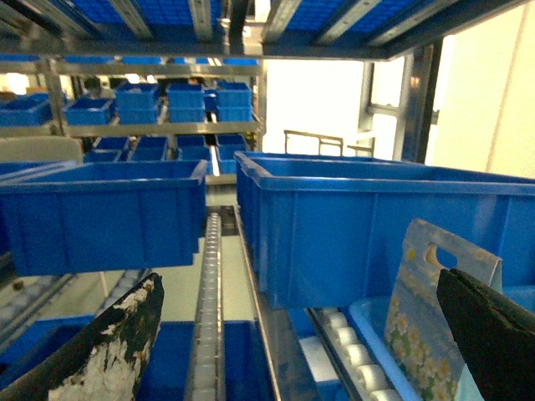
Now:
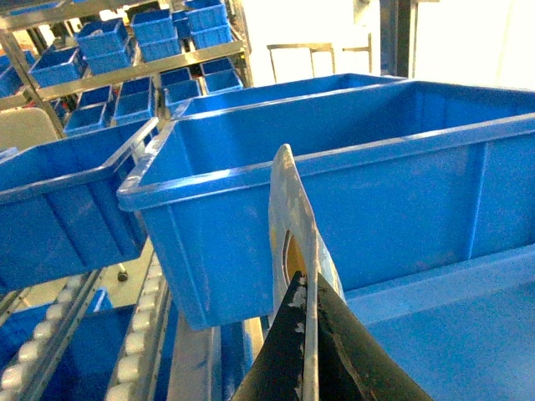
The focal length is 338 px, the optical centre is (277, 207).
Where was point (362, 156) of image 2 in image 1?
[427, 187]
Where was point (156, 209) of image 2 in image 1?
[285, 194]
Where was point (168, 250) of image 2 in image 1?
[281, 229]
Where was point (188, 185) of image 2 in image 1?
[316, 179]
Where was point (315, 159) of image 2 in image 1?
[398, 181]
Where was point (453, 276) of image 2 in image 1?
hidden
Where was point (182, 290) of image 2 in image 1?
[280, 264]
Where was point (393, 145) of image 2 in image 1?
[447, 184]
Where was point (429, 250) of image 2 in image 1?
hidden
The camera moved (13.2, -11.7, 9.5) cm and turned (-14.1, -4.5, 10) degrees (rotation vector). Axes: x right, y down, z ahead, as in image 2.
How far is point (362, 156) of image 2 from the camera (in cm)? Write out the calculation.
Match in image 1: (427, 187)
Lens distortion: small
With the camera's turn undone = (427, 187) rotated by (14.1, 4.5, -10) degrees = (456, 67)
Disparity in x = 456 - 362 = 94 px
Pixels from centre = 456 - 277 = 179 px
Depth = (focal length * move right - pixels from centre * move ahead) / disparity = (338 * 13.2 - 179 * 9.5) / 94 = (4461.6 - 1700.5) / 94 = 2761.1 / 94 = 29.4 cm
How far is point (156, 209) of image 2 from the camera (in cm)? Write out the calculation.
Match in image 1: (285, 194)
Lens distortion: small
With the camera's turn undone = (285, 194) rotated by (14.1, 4.5, -10) degrees = (303, 105)
Disparity in x = 303 - 156 = 147 px
Pixels from centre = 303 - 277 = 26 px
Depth = (focal length * move right - pixels from centre * move ahead) / disparity = (338 * 13.2 - 26 * 9.5) / 147 = (4461.6 - 247) / 147 = 4214.6 / 147 = 28.7 cm
